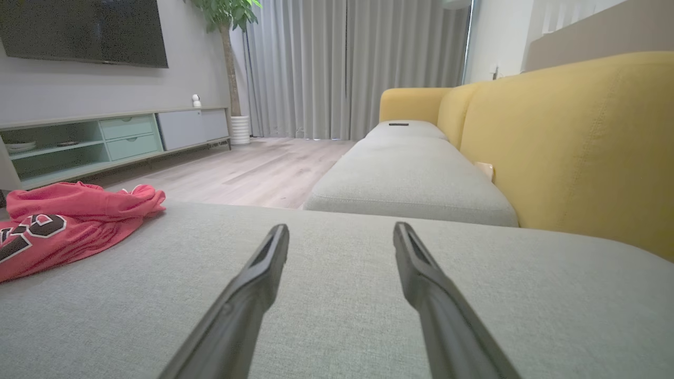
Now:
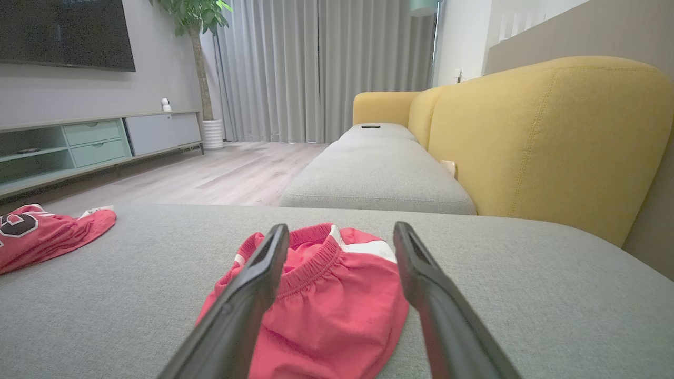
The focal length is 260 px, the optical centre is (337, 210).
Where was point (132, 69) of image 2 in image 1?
[165, 66]
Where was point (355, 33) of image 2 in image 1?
[384, 28]
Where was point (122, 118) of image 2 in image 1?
[155, 113]
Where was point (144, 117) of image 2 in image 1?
[175, 112]
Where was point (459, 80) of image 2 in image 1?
[495, 76]
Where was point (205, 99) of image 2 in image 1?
[233, 95]
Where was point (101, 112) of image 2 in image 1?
[136, 107]
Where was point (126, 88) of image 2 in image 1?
[159, 84]
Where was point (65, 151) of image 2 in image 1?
[101, 145]
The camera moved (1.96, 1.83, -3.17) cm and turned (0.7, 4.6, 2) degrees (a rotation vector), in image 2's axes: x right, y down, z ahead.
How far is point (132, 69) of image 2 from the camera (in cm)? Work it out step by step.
Match in image 1: (165, 66)
Lens distortion: small
Corrected for the turn = (165, 66) rotated by (-0.7, -4.6, -2) degrees = (129, 68)
Disparity in x = 129 − 132 = -3 px, too small to triangulate
Depth ≈ 239.1 cm
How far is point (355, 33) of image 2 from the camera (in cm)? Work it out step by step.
Match in image 1: (384, 28)
Lens distortion: small
Corrected for the turn = (384, 28) rotated by (-0.7, -4.6, -2) degrees = (356, 33)
Disparity in x = 356 − 355 = 1 px, too small to triangulate
Depth ≈ 335.2 cm
